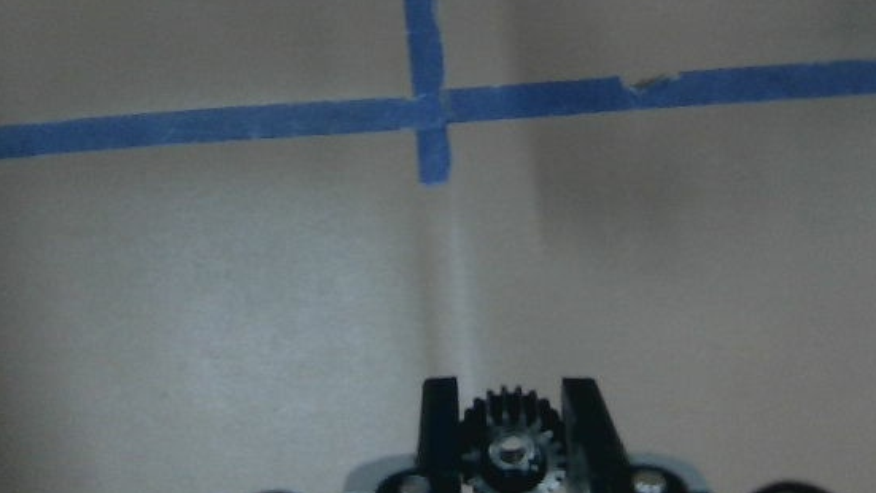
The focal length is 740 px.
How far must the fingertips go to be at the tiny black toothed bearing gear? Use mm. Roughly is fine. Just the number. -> 22
